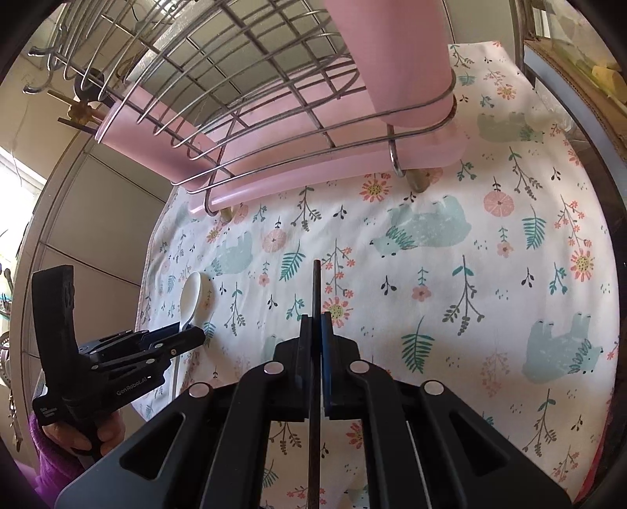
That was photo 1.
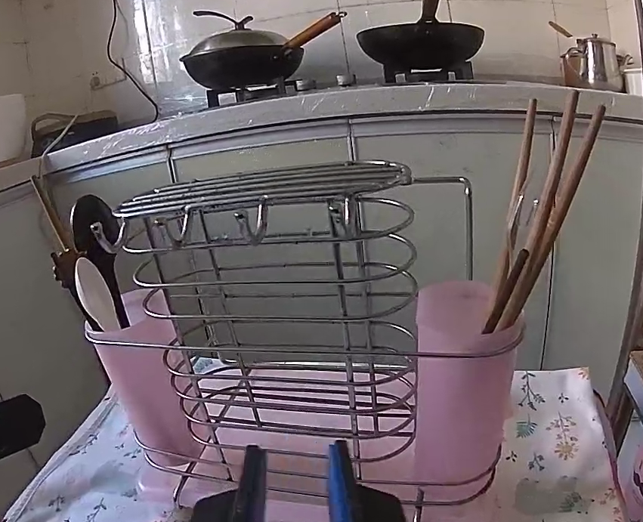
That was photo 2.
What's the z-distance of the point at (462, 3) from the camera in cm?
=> 121.1
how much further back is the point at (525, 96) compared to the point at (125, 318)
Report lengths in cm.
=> 47.3
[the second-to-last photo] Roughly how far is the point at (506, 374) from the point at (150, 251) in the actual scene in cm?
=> 39.7
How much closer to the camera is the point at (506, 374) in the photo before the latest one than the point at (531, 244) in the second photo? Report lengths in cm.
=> 10.3
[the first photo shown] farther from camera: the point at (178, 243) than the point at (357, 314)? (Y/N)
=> Y.
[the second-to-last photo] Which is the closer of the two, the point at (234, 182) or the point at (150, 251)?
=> point at (234, 182)
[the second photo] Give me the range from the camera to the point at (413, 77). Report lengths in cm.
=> 108.2
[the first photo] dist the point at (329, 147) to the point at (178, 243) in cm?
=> 23.1
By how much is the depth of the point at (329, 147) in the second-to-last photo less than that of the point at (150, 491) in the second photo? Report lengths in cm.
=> 15.4
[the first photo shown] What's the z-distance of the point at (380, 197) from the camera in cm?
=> 16.5
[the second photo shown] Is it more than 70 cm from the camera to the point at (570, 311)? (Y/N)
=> Y.
